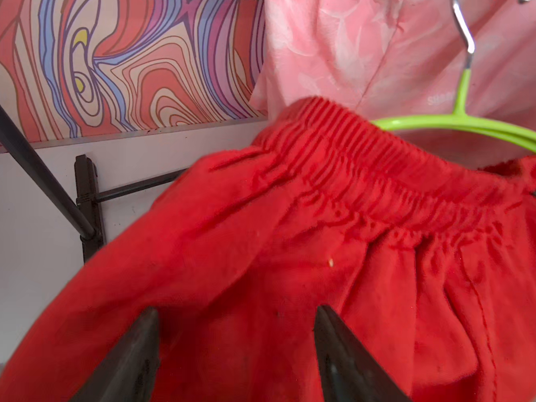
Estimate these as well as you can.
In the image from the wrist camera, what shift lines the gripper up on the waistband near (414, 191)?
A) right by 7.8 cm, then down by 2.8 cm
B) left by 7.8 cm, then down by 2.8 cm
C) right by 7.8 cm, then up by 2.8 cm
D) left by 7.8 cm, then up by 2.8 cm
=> C)
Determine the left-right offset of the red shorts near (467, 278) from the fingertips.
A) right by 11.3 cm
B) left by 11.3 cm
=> A)
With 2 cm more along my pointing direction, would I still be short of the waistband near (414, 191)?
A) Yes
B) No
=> A)
